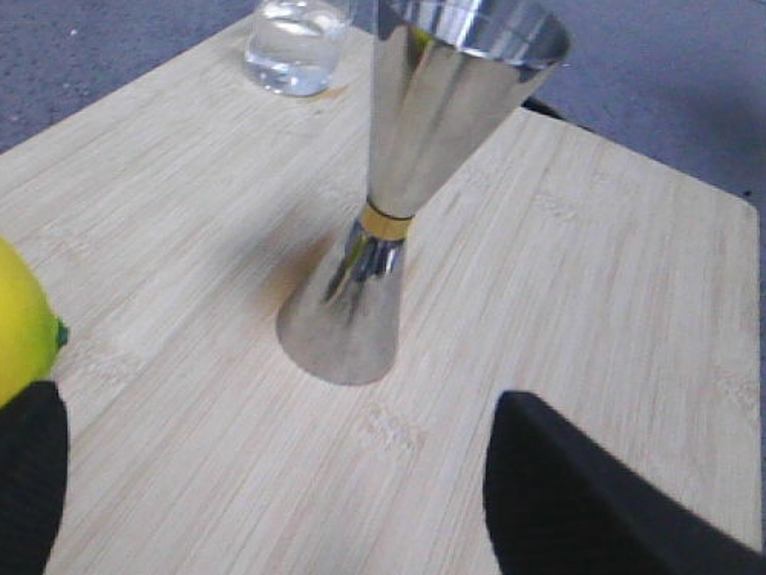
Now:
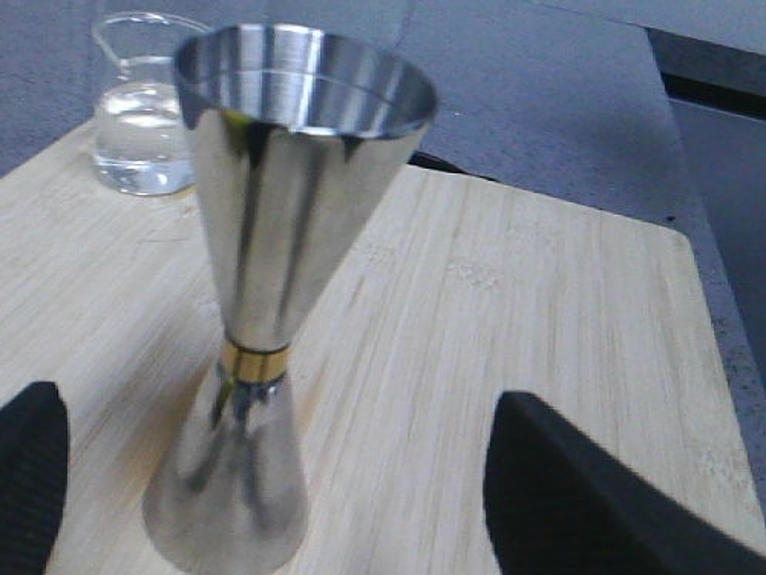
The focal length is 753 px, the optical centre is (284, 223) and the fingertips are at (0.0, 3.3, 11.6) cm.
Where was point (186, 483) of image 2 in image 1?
[316, 305]
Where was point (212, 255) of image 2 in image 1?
[373, 135]
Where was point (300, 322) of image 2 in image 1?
[425, 199]
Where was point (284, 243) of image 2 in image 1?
[434, 134]
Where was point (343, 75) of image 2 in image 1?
[498, 17]
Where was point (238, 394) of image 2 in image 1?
[367, 246]
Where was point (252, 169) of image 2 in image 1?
[421, 73]
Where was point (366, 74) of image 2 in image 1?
[516, 19]
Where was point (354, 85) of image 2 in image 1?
[505, 25]
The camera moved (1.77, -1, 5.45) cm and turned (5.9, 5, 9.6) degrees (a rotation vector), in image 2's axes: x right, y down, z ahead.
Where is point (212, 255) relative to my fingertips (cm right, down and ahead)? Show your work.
In image 1: (373, 135)
Lens distortion: small
Without the rotation = (373, 135) rotated by (-5.9, -5, -9.6) degrees = (297, 205)
Parallax in x = 297 − 212 = 85 px
Pixels from centre = 297 − 284 = 13 px
Depth = (focal length × move right − pixels from centre × move ahead) ÷ parallax = (753 × 1.77 − 13 × 5.45) ÷ 85 = (1332.81 − 70.85) ÷ 85 = 1261.96 ÷ 85 = 14.8 cm
Right of the camera = (x − centre x) × depth ÷ focal length = (212 − 284) × 14.8 ÷ 753 = -1.4 cm
Down from the camera = (y − centre y) × depth ÷ focal length = (255 − 223) × 14.8 ÷ 753 = 0.6 cm
Offset = (right, down, depth) − fingertips = (-1.4, 0.6, 14.8) − (0.0, 3.3, 11.6) = (-1.4, -2.7, 3.2) cm
Between the fingers? no
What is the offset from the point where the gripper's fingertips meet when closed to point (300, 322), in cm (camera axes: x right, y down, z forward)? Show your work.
In image 1: (425, 199)
Lens distortion: small
Without the rotation = (425, 199) rotated by (-5.9, -5, -9.6) degrees = (359, 259)
Parallax in y = 259 − 322 = -63 px
Pixels from centre = 259 − 223 = 36 px
Depth = (focal length × move down − pixels from centre × move ahead) ÷ parallax = (753 × (-1) − 36 × 5.45) ÷ (-63) = (-753 − 196.2) ÷ (-63) = -949.2 ÷ (-63) = 15.1 cm
Right of the camera = (x − centre x) × depth ÷ focal length = (300 − 284) × 15.1 ÷ 753 = 0.3 cm
Down from the camera = (y − centre y) × depth ÷ focal length = (322 − 223) × 15.1 ÷ 753 = 2.0 cm
Offset = (right, down, depth) − fingertips = (0.3, 2.0, 15.1) − (0.0, 3.3, 11.6) = (0.3, -1.3, 3.5) cm
Between the fingers? no
